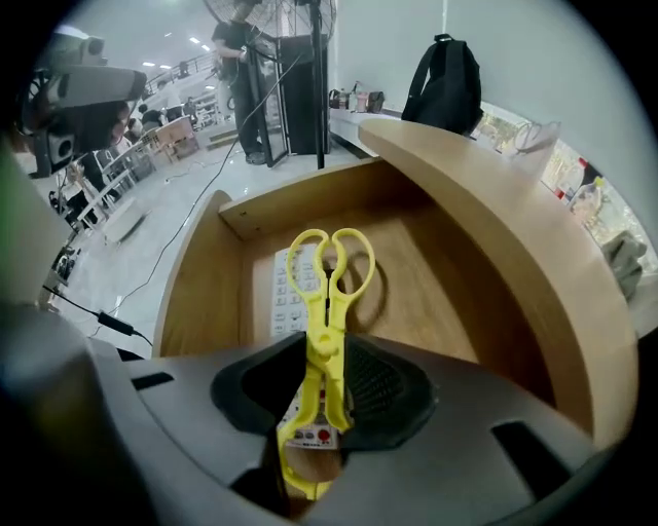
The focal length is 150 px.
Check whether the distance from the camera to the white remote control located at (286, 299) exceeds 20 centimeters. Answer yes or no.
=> no
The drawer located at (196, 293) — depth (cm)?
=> 11.3 centimeters
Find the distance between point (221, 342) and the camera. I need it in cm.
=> 12.1 centimeters
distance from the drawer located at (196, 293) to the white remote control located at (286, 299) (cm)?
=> 8.2 centimeters
